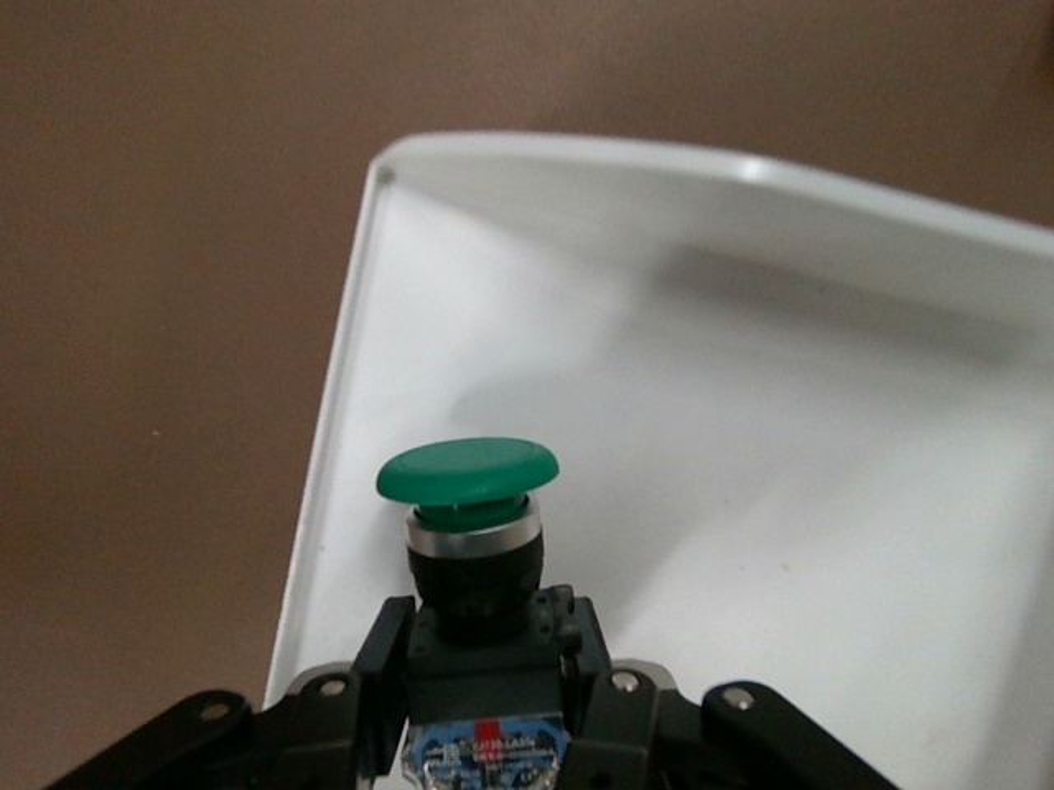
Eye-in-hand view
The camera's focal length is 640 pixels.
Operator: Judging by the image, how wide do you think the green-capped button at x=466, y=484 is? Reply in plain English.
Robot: Width-wise, the green-capped button at x=466, y=484 comes in at 3.5 cm.
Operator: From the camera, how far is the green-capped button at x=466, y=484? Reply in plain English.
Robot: The distance between the lens and the green-capped button at x=466, y=484 is 13.2 cm.
